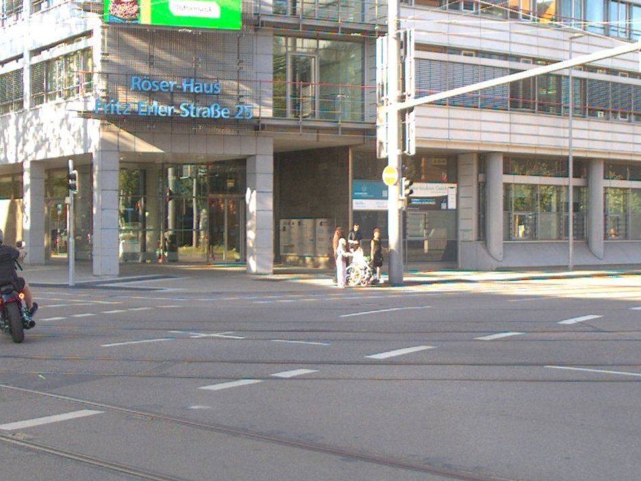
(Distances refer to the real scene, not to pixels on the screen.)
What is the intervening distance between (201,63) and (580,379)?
1067 inches

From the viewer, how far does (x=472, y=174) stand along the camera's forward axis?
41896mm

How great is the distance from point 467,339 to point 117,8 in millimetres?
22604

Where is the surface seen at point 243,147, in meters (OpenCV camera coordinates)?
(-2.61, -2.99, 36.76)

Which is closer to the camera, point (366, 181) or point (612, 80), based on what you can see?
point (366, 181)

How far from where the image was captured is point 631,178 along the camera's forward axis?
1878 inches

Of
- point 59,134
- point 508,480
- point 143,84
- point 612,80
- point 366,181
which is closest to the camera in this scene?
point 508,480

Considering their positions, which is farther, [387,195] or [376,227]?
[387,195]

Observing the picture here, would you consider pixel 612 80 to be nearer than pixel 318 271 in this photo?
No

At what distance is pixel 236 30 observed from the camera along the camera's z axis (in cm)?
3540

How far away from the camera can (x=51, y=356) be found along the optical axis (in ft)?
41.9

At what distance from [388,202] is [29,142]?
13.5 metres

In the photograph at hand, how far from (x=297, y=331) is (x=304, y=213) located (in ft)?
85.6

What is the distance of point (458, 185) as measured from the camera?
42.4 meters

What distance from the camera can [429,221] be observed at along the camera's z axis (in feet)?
137

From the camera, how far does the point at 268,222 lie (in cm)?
3711

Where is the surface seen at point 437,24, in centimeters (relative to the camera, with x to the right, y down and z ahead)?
(417, -734, 3906)

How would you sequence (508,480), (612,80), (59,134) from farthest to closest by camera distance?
(612,80)
(59,134)
(508,480)

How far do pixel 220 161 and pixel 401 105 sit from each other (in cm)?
957

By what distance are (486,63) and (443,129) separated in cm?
315

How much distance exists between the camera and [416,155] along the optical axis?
41374 mm

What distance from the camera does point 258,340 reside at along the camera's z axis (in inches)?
567

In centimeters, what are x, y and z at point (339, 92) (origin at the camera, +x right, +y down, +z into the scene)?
(63, -479, 3713)
